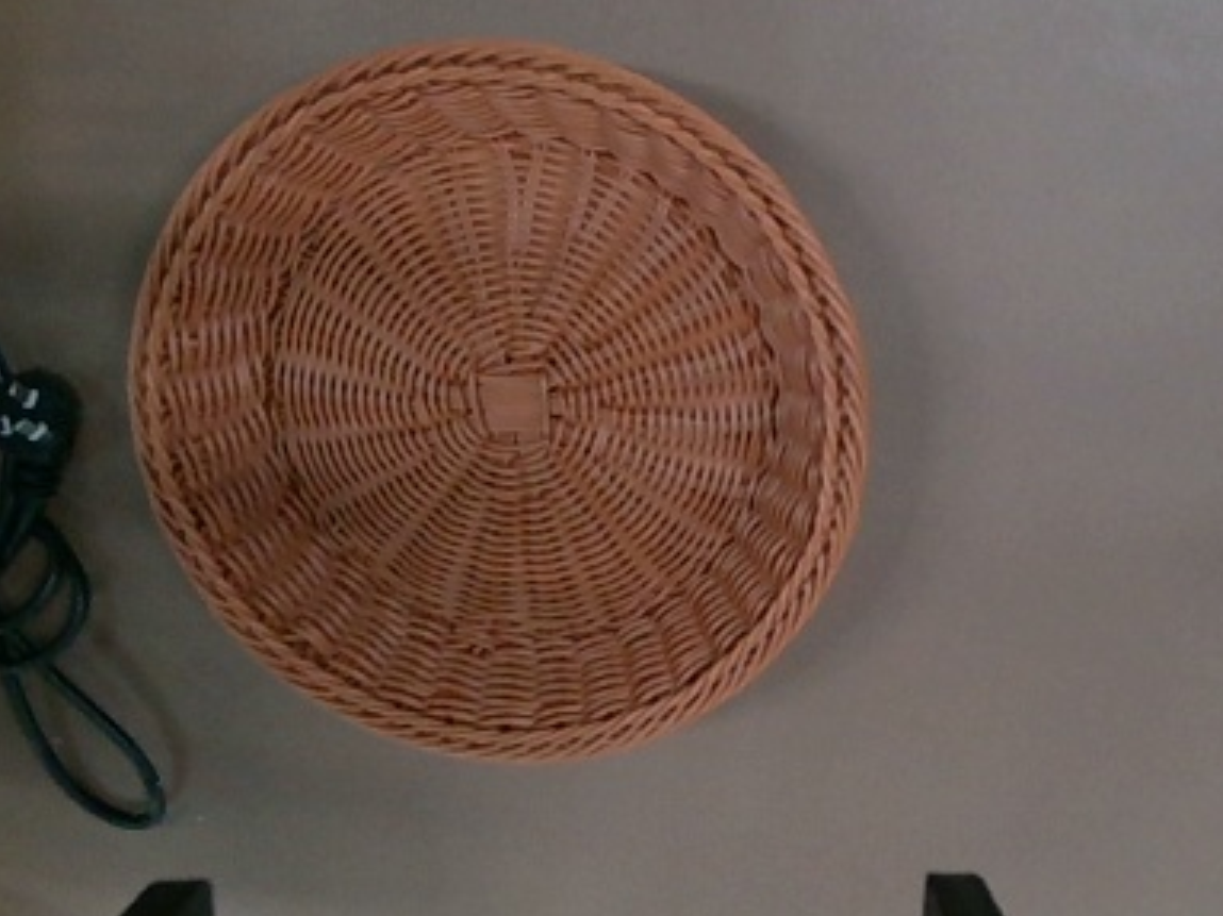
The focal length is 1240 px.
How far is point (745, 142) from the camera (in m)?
0.51
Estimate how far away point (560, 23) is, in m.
0.50
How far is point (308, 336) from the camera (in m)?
0.52
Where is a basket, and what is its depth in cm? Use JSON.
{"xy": [502, 394], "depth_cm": 52.0}
